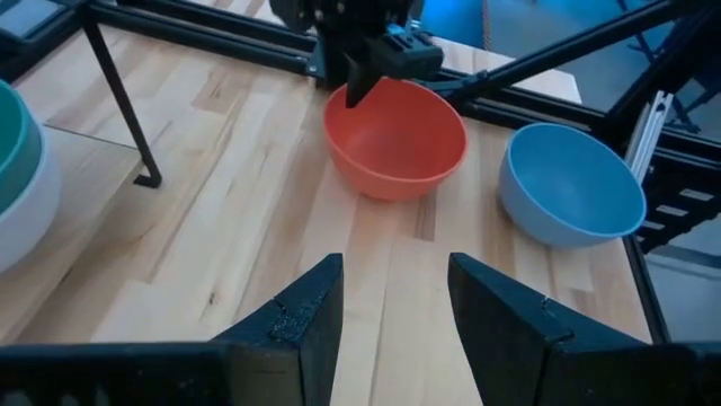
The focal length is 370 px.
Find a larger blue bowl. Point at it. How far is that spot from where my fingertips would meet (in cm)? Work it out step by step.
Where the fingertips would meet: at (397, 271), depth ≈ 11.0 cm
Larger blue bowl: at (571, 184), depth ≈ 43.3 cm
Ahead = object depth − fingertip depth = 43.3 − 11.0 = 32.3 cm
Right of the fingertips ≈ 23.8 cm
Down from the fingertips ≈ -4.6 cm
Straight-line distance = √(ahead² + right² + down²) = √(32.3² + 23.8² + (-4.6)²) = 40.4 cm
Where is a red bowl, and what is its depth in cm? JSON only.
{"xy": [397, 134], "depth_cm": 43.5}
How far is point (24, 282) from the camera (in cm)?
25.1
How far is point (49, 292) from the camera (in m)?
0.26
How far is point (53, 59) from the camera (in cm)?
43.6
